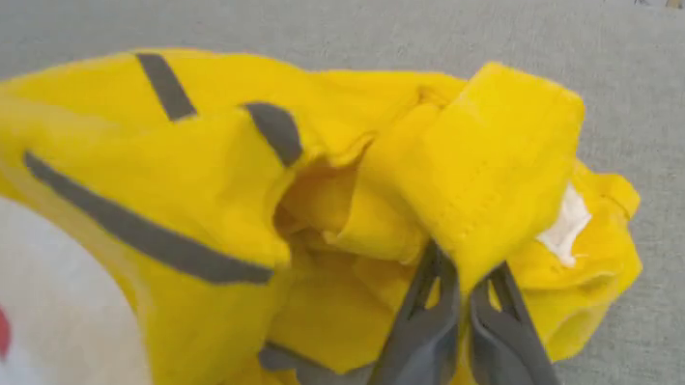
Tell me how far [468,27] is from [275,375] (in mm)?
219

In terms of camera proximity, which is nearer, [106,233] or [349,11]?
[106,233]

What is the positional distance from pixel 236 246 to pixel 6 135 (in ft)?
0.15

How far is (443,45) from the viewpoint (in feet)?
0.88

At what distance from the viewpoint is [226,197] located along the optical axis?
0.09 metres

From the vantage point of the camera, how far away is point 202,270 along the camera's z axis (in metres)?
0.09

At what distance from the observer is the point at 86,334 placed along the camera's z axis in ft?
0.35

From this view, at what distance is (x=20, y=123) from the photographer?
0.318 feet

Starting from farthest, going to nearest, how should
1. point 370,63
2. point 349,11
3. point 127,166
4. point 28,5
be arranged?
point 28,5
point 349,11
point 370,63
point 127,166

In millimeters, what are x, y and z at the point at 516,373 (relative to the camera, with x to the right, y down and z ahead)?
(24, 26, 64)

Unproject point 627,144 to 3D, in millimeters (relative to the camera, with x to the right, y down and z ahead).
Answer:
(126, -22, 193)

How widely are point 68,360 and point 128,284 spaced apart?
0.02m

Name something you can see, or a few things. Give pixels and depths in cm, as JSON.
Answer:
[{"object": "garment", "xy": [117, 149], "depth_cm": 9.2}]

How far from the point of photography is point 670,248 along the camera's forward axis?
6.22 inches

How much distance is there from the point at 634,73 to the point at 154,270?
23.8 centimetres

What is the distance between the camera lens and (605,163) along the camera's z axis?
0.618ft

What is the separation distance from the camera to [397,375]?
0.07m

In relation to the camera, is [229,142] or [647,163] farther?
[647,163]
